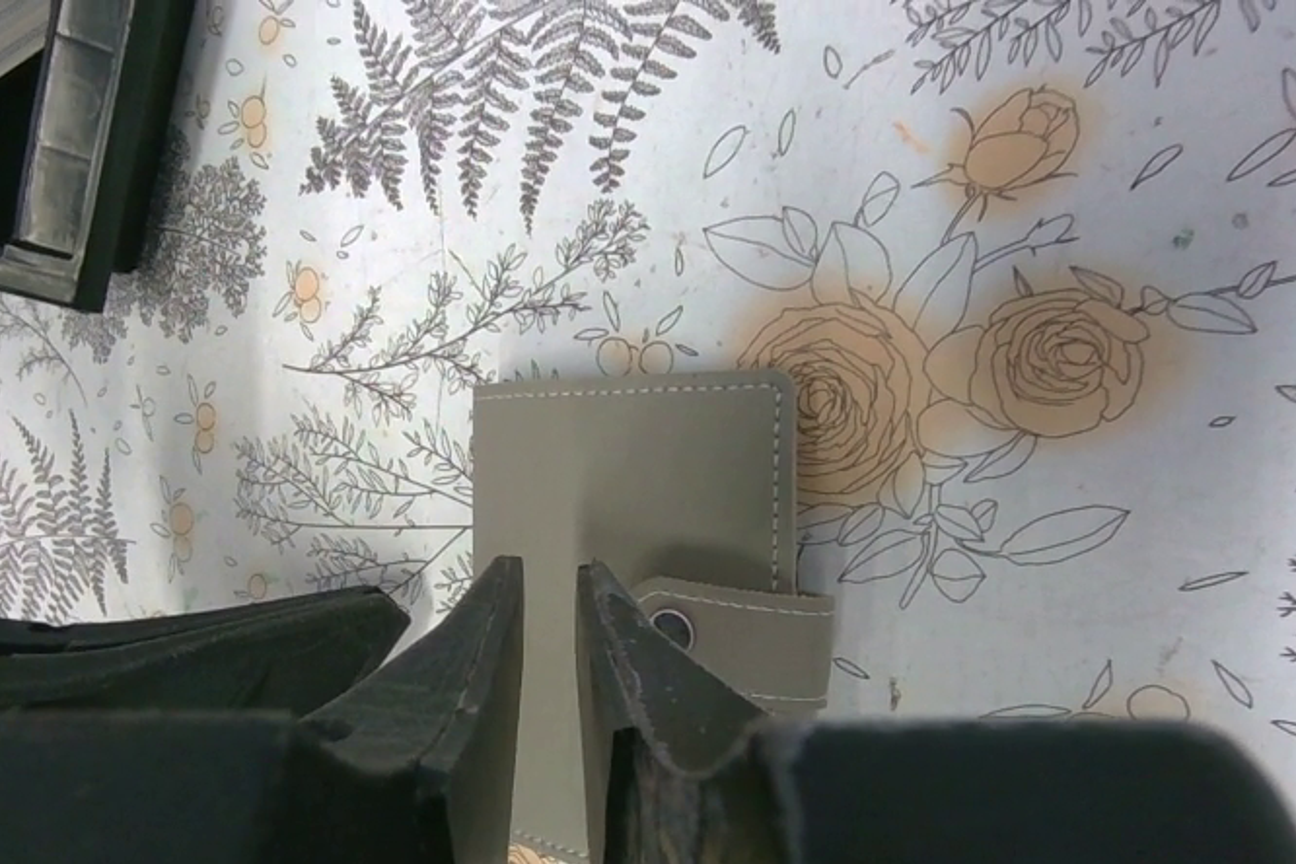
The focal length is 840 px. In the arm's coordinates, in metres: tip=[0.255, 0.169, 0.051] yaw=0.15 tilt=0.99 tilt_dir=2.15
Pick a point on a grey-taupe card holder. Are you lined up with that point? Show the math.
Grey-taupe card holder: at (633, 468)
Going straight down, the gripper lands at: (662, 555)
Error right in the image ~ -0.001 m
Error up in the image ~ 0.019 m
Image right, in the arm's axes = (cos(yaw), sin(yaw)) = (cos(0.15), sin(0.15)) = (0.989, 0.149)
Image up, in the arm's axes = (-sin(yaw), cos(yaw)) = (-0.149, 0.989)
Move = error right * image right + error up * image up = -0.001 * (0.989, 0.149) + 0.019 * (-0.149, 0.989) = (-0.004, 0.019) m
New position = tip + move = (0.255, 0.169) + (-0.004, 0.019) = (0.251, 0.188) m
Length of the move = sqrt((-0.004)**2 + 0.019**2) = 0.019 m
Lined up (within 0.02 m)? 0.019 < 0.02, so yes
